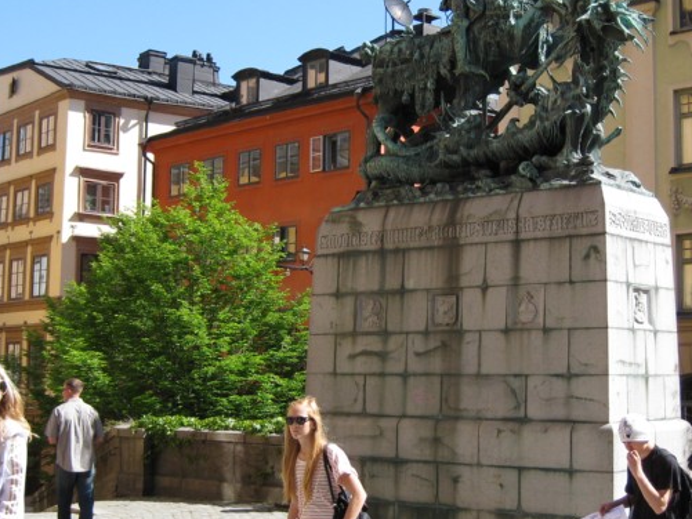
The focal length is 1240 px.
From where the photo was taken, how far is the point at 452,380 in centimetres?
1164

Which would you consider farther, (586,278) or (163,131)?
(163,131)

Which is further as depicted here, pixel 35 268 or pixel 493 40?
pixel 35 268

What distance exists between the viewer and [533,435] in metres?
10.9

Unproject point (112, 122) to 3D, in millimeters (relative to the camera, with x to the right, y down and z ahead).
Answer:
(-8958, -5277, 48451)

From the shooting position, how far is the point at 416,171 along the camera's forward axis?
41.7 ft

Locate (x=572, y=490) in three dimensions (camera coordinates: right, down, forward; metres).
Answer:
(1.93, 1.97, 10.47)

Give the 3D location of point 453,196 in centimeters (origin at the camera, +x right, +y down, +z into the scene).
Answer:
(105, -61, 1211)

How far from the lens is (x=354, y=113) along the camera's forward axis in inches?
1511

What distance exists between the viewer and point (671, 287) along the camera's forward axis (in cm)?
1179

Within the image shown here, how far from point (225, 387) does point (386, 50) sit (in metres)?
12.0

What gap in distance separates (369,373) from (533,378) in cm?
200

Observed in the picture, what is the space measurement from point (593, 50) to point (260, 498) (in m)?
9.02

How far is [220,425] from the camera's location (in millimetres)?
19284

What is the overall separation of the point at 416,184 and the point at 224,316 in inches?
529

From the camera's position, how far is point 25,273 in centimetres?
4962

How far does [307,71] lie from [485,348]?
30904 mm

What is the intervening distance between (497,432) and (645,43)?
13.6ft

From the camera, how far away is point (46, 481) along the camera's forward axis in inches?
926

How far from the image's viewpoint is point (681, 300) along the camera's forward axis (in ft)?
94.3

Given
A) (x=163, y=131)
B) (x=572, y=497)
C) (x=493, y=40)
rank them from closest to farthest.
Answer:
(x=572, y=497)
(x=493, y=40)
(x=163, y=131)

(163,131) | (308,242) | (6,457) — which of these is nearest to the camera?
(6,457)

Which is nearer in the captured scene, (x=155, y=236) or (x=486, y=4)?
(x=486, y=4)
